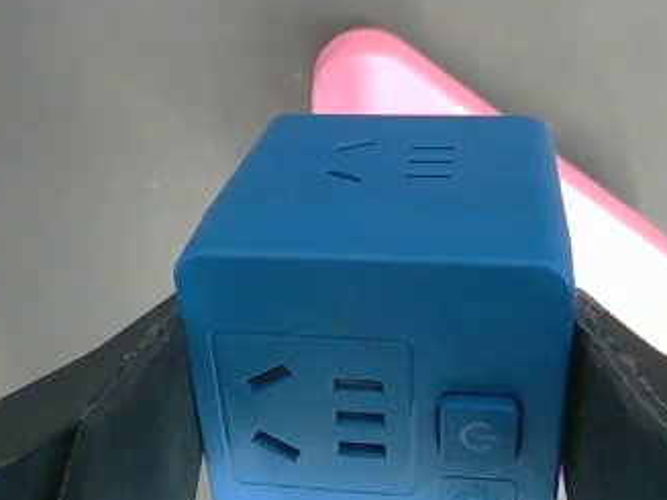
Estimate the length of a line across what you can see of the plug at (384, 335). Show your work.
Actual size ≈ 5.6 cm
Opposite edges: (185, 333), (569, 337)
Size in the image = √((569 - 185)² + (337 - 333)²) = 384 px
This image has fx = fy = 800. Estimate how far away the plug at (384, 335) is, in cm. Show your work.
Distance = focal length × actual size / size in the image = 800 × 5.6 / 384 = 11.7 cm
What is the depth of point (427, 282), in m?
0.111
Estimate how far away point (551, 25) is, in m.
0.241
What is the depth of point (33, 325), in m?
0.243
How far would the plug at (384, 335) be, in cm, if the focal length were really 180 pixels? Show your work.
Distance = focal length × actual size / size in the image = 180 × 5.6 / 384 = 2.6 cm
